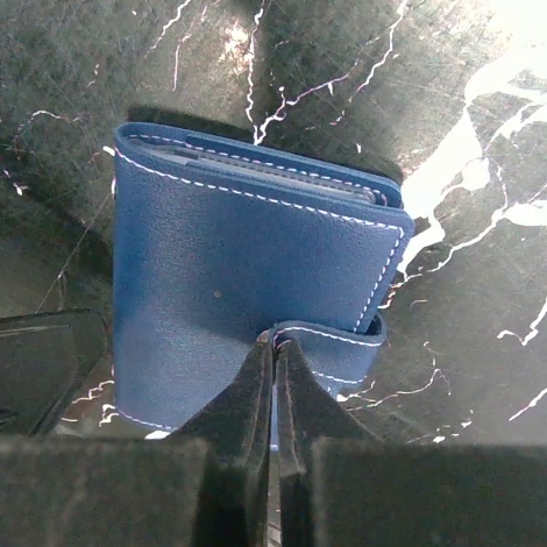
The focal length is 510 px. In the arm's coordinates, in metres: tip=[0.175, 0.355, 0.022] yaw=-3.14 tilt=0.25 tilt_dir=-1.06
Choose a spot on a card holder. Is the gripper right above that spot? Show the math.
Card holder: pixel (264, 233)
Spot straight below the gripper: (263, 305)
Error right in the picture: about 0.003 m
Error up in the picture: about 0.037 m
Picture right, in the arm's axes = (cos(yaw), sin(yaw)) = (cos(-3.14), sin(-3.14)) = (-1.000, -0.002)
Picture up, in the arm's axes = (-sin(yaw), cos(yaw)) = (0.002, -1.000)
Move = error right * picture right + error up * picture up = 0.003 * (-1.000, -0.002) + 0.037 * (0.002, -1.000) = (-0.003, -0.037) m
Target = tip + move = (0.175, 0.355) + (-0.003, -0.037) = (0.172, 0.318) m
Distance to move = sqrt((-0.003)^2 + (-0.037)^2) = 0.037 m
Lined up (within 0.02 m)? 0.037 >= 0.02, so no
